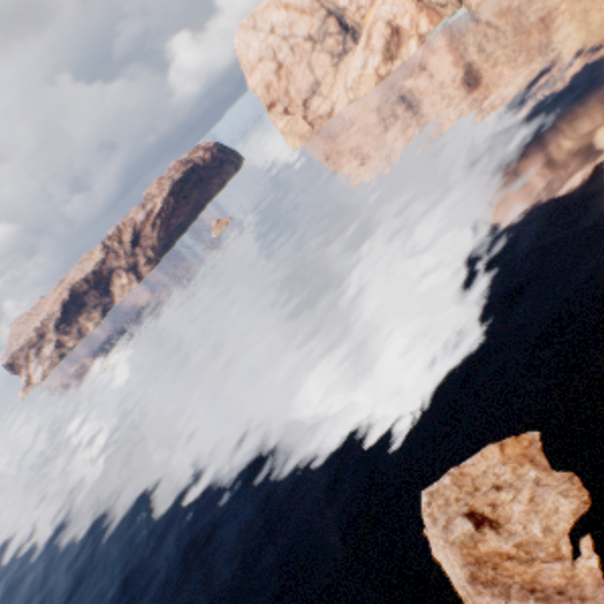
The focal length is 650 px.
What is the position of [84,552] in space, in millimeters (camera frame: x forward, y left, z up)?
(77673, 25101, -29655)

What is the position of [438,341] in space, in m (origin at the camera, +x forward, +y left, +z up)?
(51.13, -11.19, -3.31)

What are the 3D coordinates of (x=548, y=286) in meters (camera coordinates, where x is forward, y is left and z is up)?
(45.12, -17.86, 1.00)

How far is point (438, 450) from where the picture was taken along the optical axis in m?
41.6

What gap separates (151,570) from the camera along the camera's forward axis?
61220 mm

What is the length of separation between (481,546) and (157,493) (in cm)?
4983

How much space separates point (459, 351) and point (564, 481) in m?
17.2

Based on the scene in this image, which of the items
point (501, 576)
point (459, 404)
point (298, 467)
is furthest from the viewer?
point (298, 467)

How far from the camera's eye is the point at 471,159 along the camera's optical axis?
7293 cm

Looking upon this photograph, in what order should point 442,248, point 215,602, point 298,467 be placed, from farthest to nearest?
point 442,248 → point 298,467 → point 215,602

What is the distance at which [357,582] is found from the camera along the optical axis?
38689 mm

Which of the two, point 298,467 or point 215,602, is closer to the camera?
point 215,602

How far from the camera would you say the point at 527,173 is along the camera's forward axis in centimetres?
5999

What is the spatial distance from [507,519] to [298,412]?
101ft

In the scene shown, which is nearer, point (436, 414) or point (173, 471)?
point (436, 414)

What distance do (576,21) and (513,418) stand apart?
61.4 m

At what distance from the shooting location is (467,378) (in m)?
44.9

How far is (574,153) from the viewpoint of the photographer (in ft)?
183

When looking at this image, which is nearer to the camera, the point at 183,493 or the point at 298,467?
the point at 298,467

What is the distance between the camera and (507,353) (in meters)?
43.3

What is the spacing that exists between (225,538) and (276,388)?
1823 cm

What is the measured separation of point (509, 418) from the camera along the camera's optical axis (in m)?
38.6

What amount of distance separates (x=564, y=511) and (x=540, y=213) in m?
29.6
